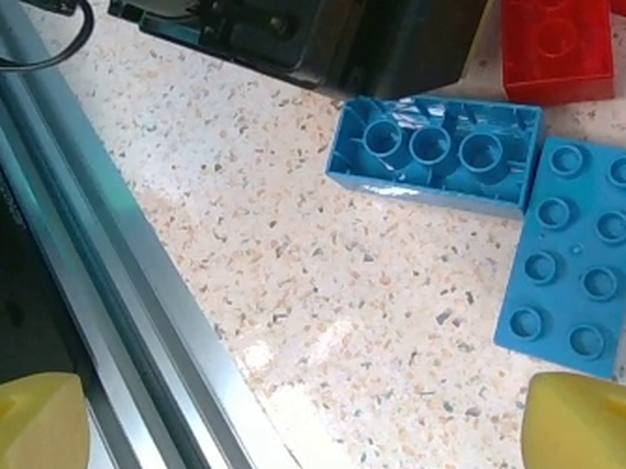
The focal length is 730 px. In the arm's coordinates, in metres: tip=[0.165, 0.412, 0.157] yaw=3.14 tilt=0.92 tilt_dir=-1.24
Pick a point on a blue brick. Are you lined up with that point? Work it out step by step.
Blue brick: at (570, 290)
Going straight down, the gripper lands at: (499, 427)
Gap right in the image: about 0.026 m
Gap up in the image: about 0.034 m
Image right, in the arm's axes = (cos(yaw), sin(yaw)) = (cos(3.14), sin(3.14)) = (-1.000, 0.002)
Image up, in the arm's axes = (-sin(yaw), cos(yaw)) = (-0.002, -1.000)
Move = gap right * image right + gap up * image up = 0.026 * (-1.000, 0.002) + 0.034 * (-0.002, -1.000) = (-0.026, -0.034) m
New position = tip + move = (0.165, 0.412) + (-0.026, -0.034) = (0.139, 0.378) m
Distance to move = sqrt((-0.026)^2 + (-0.034)^2) = 0.043 m
Lined up (within 0.02 m)? 0.043 >= 0.02, so no
